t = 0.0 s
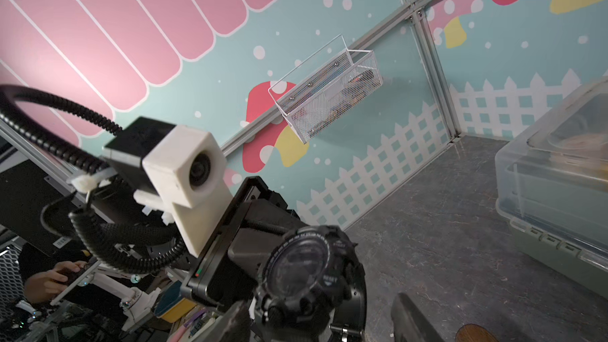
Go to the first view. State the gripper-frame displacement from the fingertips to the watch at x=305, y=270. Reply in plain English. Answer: Roughly 1 centimeter to the left, 0 centimeters up and 2 centimeters forward.
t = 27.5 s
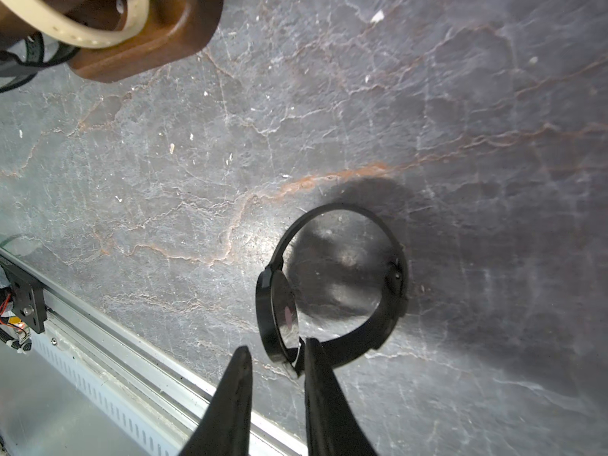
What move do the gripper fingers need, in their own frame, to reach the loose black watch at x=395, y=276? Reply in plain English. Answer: 5 centimeters to the right, 2 centimeters up and 3 centimeters forward to reach the loose black watch at x=395, y=276.
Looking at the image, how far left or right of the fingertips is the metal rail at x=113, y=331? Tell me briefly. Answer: Something like 17 centimeters to the left.
